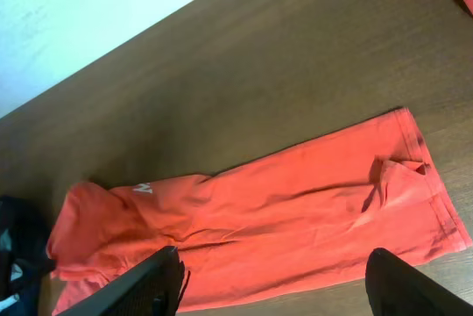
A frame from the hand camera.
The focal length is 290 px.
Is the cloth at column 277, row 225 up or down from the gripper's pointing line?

down

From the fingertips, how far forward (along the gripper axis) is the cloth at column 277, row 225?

11.1 inches

